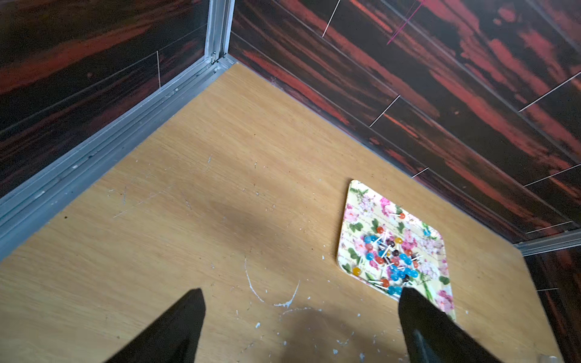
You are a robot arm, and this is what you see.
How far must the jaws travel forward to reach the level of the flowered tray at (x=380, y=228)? about 29.7cm
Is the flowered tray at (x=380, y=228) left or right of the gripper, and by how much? 18.2cm right
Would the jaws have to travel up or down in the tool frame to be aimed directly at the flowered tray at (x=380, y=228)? down
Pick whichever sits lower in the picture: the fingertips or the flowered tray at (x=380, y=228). the fingertips
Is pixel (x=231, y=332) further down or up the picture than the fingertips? down
